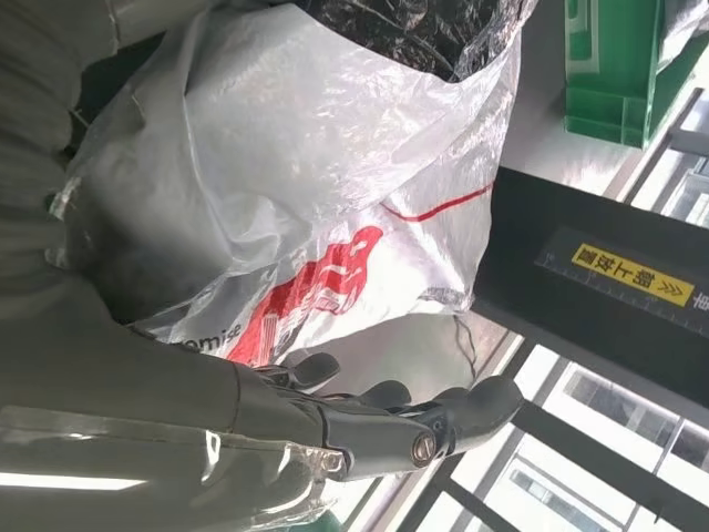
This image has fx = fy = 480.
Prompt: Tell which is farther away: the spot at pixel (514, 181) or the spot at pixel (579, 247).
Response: the spot at pixel (514, 181)

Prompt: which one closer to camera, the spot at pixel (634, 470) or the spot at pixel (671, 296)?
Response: the spot at pixel (671, 296)

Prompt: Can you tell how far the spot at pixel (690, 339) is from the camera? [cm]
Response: approximately 35.4 cm

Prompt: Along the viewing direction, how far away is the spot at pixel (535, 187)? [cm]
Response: approximately 50.4 cm

